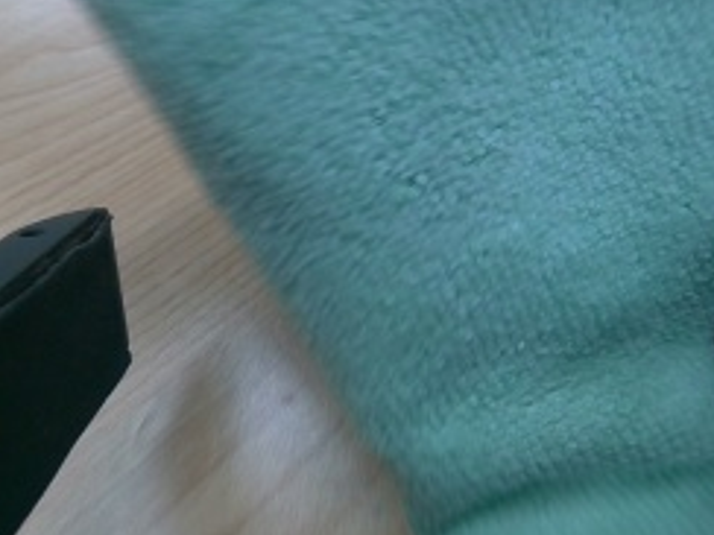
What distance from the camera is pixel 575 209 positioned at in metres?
0.080

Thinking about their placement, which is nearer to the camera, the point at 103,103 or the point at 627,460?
the point at 627,460

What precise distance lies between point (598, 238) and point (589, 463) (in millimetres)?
32

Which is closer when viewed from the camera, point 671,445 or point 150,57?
point 150,57

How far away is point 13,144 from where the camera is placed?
0.142m

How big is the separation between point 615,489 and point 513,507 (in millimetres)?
15

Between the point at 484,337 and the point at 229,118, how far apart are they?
0.135ft

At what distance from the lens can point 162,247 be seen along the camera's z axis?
131 millimetres

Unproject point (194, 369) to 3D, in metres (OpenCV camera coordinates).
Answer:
(-0.030, 0.019, 0.120)

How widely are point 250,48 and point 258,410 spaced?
0.070m

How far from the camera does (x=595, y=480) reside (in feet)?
0.297

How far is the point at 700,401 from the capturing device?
0.288ft

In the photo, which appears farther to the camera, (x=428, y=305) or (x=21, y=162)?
(x=21, y=162)

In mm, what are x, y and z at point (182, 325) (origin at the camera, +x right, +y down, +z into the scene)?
(-33, 11, 124)

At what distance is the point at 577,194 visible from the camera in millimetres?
79

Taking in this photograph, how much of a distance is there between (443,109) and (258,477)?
0.073 meters

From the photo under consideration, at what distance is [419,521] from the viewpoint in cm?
9.2

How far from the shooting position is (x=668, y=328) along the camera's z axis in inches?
3.45

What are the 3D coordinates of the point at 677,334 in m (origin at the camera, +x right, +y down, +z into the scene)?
(0.045, 0.009, 0.088)

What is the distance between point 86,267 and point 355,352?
0.113 ft

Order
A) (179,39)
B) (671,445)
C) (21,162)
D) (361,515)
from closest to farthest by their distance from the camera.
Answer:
(179,39), (671,445), (361,515), (21,162)

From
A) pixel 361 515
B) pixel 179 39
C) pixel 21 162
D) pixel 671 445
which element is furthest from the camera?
pixel 21 162

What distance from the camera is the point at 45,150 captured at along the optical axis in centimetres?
14.1
